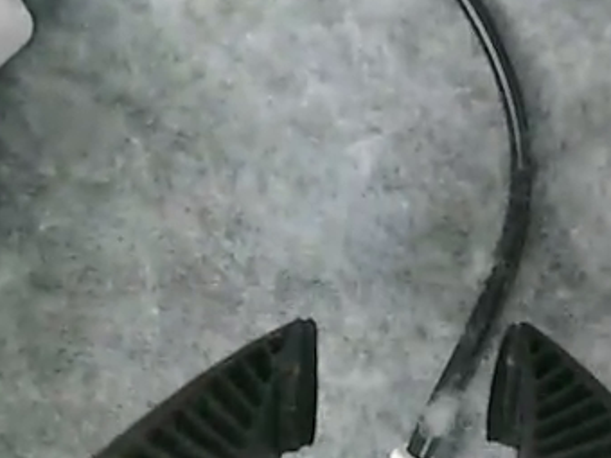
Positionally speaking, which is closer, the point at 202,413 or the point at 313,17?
the point at 202,413

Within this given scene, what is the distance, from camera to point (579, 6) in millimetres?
121

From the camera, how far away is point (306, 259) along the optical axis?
0.463ft

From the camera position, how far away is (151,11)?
139 millimetres

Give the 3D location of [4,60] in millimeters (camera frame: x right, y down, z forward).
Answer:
(-49, -28, 139)

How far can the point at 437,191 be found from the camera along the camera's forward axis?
0.436ft

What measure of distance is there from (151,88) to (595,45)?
0.074 metres

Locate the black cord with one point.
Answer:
(520,167)

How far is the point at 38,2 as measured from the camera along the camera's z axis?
143 mm

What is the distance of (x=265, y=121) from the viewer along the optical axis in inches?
5.43

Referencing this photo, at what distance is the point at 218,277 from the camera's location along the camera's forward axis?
0.479 ft

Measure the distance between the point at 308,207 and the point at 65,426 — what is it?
0.065 meters

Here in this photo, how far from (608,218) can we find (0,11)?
10.0cm

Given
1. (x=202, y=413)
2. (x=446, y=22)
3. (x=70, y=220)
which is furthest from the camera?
(x=70, y=220)

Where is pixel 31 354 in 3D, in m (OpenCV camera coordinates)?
(-0.051, 0.024, 0.158)

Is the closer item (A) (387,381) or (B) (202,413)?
(B) (202,413)

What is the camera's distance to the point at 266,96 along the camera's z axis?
13.7 cm

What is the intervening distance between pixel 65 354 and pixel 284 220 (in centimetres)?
5.0
